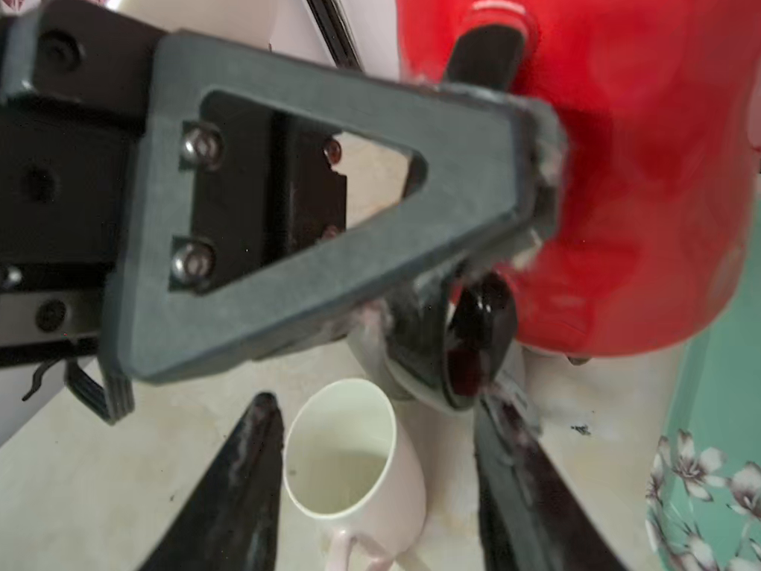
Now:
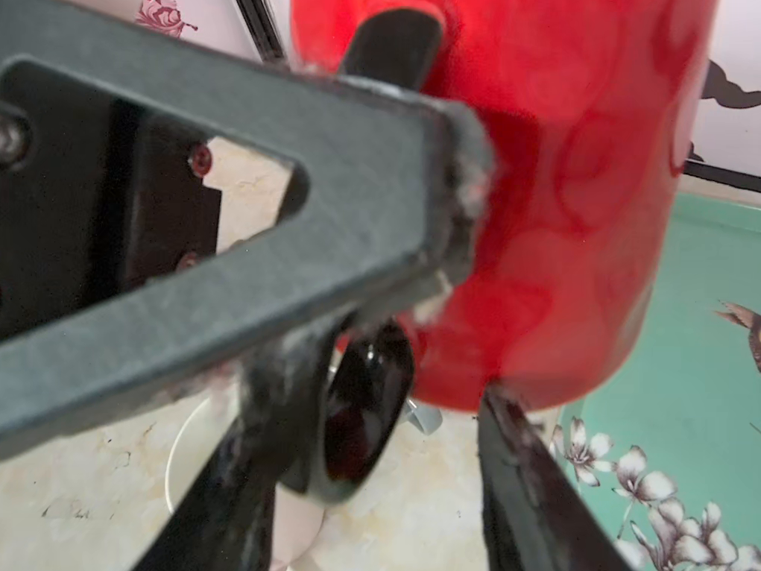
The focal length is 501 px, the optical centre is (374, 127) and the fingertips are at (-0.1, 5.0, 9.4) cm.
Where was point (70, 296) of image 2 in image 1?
[256, 256]
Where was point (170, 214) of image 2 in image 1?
[315, 195]
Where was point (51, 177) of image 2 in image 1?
[236, 172]
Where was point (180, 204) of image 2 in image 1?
[321, 187]
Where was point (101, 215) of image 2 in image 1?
[270, 198]
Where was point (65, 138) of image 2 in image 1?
[242, 144]
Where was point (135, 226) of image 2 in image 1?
[292, 206]
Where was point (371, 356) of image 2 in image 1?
[480, 305]
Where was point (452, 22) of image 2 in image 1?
[534, 31]
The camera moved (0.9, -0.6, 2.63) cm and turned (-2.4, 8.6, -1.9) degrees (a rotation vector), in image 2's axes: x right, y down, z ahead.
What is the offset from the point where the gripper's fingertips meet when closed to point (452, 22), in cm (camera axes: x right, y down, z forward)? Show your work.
Match in image 1: (534, 31)
Lens distortion: small
Corrected for the turn = (534, 31) rotated by (2.4, -8.6, 1.9) degrees = (459, 17)
Parallax in x = 459 − 452 = 7 px, too small to triangulate
Estimated depth ≈ 7.5 cm
Right of the camera = (x − centre x) × depth / focal length = (452 − 374) × 7.5 / 501 = 1.2 cm
Down from the camera = (y − centre y) × depth / focal length = (22 − 127) × 7.5 / 501 = -1.6 cm
From the fingertips = (right, down, depth) − fingertips = (1.2, -1.6, 7.5) − (-0.1, 5.0, 9.4) = (1.3, -6.6, -1.9) cm
Between the fingers? no
